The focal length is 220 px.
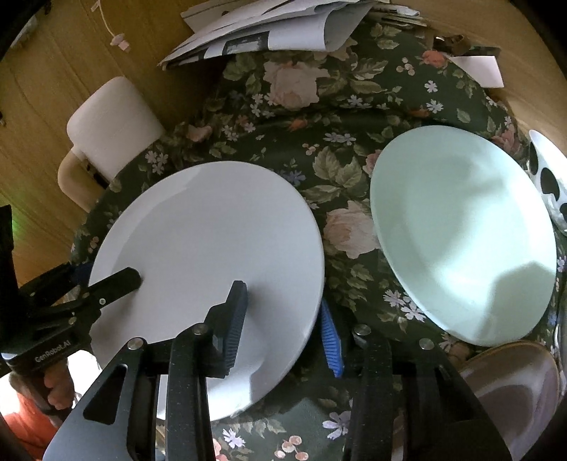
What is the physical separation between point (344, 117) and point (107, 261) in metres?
0.266

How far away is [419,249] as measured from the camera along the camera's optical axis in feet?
0.390

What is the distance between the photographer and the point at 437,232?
0.120 m

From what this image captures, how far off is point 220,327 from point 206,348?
1.1cm

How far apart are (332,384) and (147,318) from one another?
135 millimetres

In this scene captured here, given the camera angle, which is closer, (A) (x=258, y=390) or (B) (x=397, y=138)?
(A) (x=258, y=390)

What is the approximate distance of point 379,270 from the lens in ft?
0.400

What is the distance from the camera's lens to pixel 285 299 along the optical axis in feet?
0.367

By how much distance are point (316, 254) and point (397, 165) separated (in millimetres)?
99

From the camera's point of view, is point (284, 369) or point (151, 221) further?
point (151, 221)

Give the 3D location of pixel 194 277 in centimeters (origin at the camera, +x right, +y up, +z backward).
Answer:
(-6.0, -3.0, -14.7)

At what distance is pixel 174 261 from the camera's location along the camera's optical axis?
158mm

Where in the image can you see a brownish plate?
(510, 386)

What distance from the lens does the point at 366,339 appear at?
70mm

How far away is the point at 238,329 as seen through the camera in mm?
92

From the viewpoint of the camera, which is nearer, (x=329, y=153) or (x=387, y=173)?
(x=387, y=173)

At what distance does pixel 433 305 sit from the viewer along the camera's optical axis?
9.3cm

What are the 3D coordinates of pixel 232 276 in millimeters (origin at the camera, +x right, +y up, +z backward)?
(-29, -26, -138)

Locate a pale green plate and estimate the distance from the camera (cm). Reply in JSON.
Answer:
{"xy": [460, 231], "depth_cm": 11.4}
